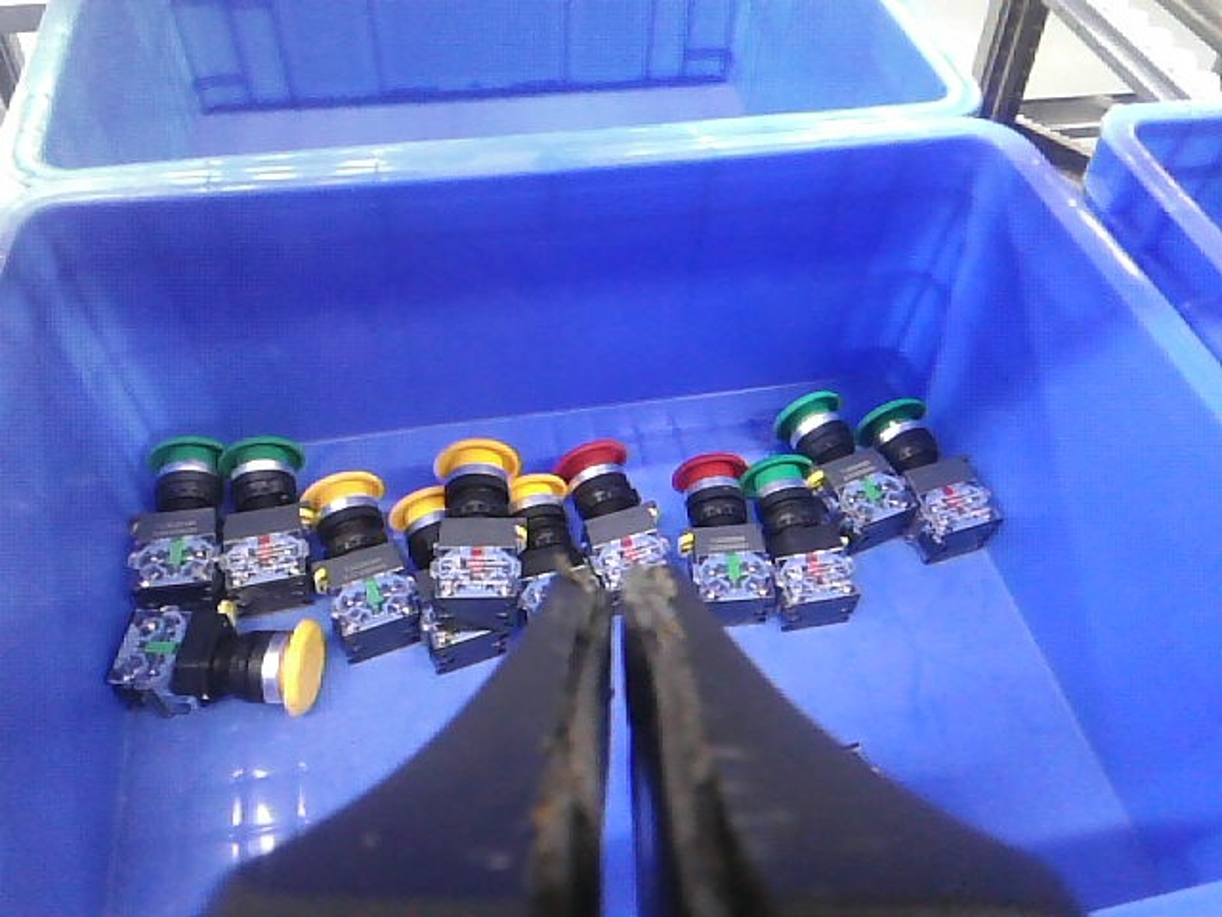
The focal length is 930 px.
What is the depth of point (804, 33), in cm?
59.8
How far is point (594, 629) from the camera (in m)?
0.113
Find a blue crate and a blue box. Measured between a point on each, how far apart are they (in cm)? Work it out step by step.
Blue crate: at (197, 90), depth: about 66.8 cm
Blue box: at (1028, 679), depth: about 42.6 cm
Offset across the image: about 59.4 cm
Depth offset = 66.8 - 42.6 = 24.2 cm
Distance = sqrt(offset across the image^2 + depth offset^2) = sqrt(59.4^2 + 24.2^2) = 64.1 cm
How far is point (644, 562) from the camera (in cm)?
42.5
